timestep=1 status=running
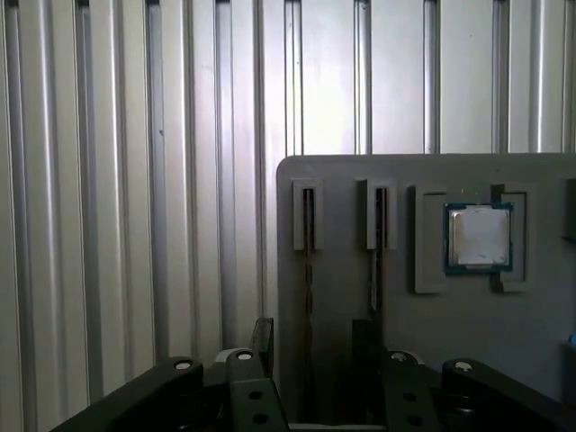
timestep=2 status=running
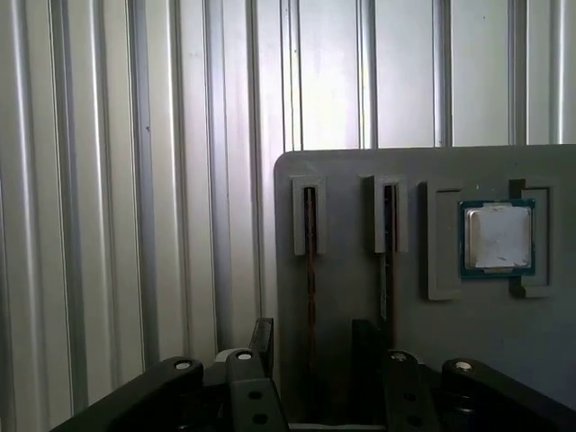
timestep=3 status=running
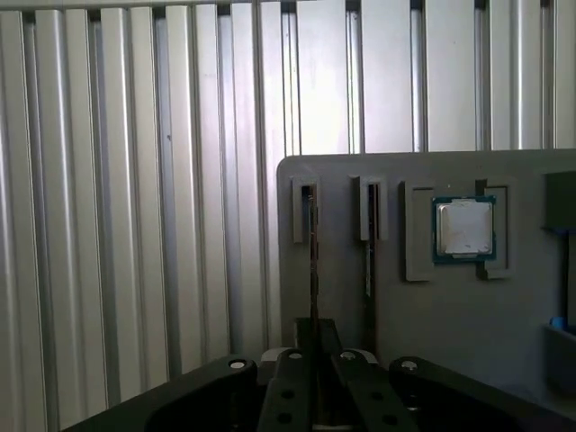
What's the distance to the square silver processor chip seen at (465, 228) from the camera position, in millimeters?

200 millimeters

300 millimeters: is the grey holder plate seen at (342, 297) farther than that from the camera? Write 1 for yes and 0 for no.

0

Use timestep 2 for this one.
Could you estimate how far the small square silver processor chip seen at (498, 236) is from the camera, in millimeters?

167 millimeters

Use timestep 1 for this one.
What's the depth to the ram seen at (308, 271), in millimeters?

195 millimeters

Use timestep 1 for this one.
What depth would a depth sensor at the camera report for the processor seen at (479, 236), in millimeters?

184 millimeters

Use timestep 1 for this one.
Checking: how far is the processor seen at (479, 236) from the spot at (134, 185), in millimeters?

190 millimeters

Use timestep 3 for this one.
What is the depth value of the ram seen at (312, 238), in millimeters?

192 millimeters

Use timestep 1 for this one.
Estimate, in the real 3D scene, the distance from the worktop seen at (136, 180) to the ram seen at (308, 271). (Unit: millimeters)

110 millimeters

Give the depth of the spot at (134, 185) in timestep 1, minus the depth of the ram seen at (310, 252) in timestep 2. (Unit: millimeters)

29 millimeters

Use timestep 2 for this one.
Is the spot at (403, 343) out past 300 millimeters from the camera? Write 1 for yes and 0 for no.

0

